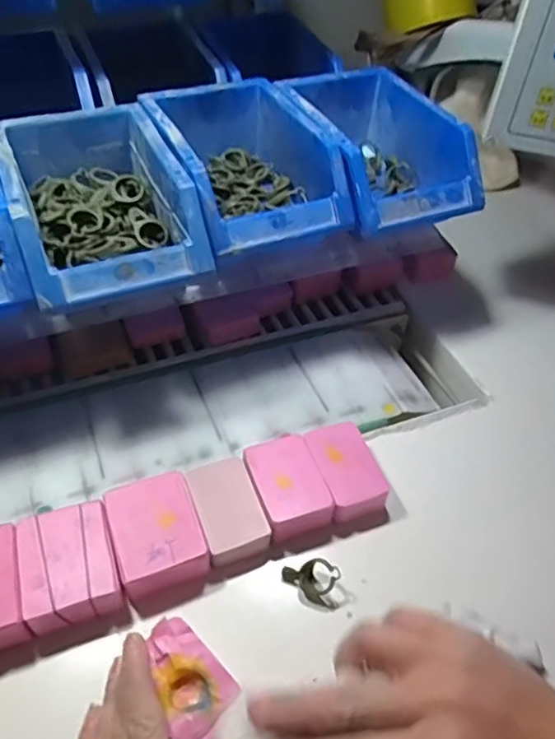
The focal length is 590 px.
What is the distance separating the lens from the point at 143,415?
0.49 m

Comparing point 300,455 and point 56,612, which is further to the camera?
point 300,455

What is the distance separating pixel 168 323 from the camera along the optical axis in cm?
56.9

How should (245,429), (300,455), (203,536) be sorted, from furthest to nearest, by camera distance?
(245,429) → (300,455) → (203,536)

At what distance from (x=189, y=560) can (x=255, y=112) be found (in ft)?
1.34

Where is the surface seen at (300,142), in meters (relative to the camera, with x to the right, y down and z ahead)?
(0.019, -0.192, 0.501)

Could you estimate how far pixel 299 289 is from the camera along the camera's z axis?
0.62 m

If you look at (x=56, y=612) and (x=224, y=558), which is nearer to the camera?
(x=56, y=612)

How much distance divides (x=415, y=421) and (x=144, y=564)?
25.4 centimetres

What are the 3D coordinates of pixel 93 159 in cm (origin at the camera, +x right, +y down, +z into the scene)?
(-15.6, -17.8, 50.1)

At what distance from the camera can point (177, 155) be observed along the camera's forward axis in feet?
1.45

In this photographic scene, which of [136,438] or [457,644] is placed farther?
[136,438]

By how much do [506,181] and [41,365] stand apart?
0.64m

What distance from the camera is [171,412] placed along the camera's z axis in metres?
0.50

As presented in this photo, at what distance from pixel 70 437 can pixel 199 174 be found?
0.756ft

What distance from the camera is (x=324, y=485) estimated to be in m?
0.43

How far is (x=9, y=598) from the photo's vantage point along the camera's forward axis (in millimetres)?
362

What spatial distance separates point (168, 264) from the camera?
415mm

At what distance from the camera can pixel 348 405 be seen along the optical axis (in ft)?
1.69

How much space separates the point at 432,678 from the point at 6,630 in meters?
0.25

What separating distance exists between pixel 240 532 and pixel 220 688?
104 mm

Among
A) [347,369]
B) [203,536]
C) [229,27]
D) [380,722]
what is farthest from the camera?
[229,27]

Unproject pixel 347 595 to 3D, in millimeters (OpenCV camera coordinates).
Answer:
(47, 154, 403)
